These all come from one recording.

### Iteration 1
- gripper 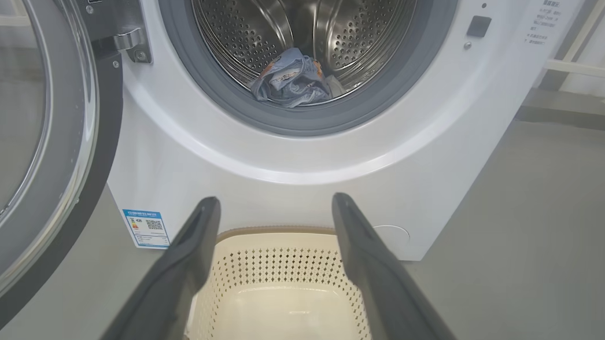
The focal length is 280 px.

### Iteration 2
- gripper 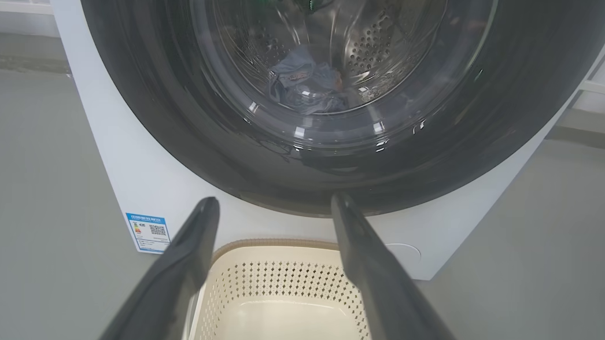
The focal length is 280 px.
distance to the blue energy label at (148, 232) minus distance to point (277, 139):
4.4 inches
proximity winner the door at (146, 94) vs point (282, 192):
the door at (146, 94)
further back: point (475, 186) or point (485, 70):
point (475, 186)
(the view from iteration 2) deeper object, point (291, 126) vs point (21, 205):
point (21, 205)
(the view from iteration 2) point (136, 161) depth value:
14.3 inches
